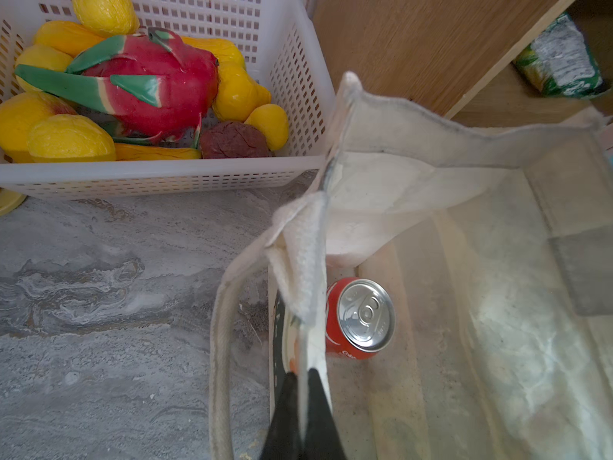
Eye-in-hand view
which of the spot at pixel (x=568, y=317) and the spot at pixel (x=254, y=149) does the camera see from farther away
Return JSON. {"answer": "spot at pixel (x=254, y=149)"}
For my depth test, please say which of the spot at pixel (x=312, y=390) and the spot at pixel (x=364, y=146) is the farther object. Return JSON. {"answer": "spot at pixel (x=364, y=146)"}
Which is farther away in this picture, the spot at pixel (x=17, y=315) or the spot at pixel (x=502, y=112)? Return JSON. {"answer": "spot at pixel (x=502, y=112)"}
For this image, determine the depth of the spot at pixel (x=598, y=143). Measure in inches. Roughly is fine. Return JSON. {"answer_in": 5}
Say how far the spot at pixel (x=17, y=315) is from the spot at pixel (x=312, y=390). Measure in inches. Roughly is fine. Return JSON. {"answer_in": 12}
